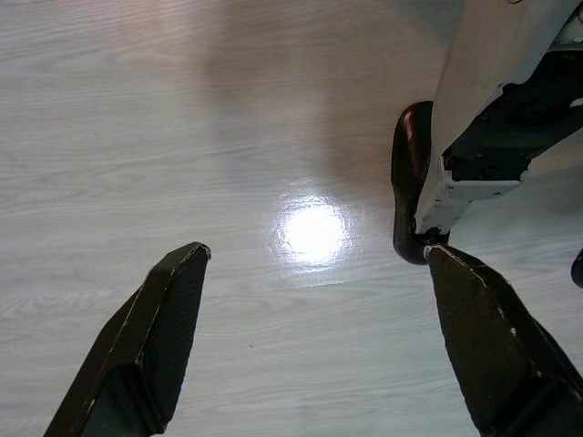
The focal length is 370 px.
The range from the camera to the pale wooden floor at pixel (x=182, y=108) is 45 cm.
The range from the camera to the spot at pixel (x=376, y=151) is 48 cm.
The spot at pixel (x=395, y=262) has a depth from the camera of 52 cm.
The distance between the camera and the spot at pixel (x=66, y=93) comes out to 44 cm.
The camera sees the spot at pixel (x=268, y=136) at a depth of 47 cm.
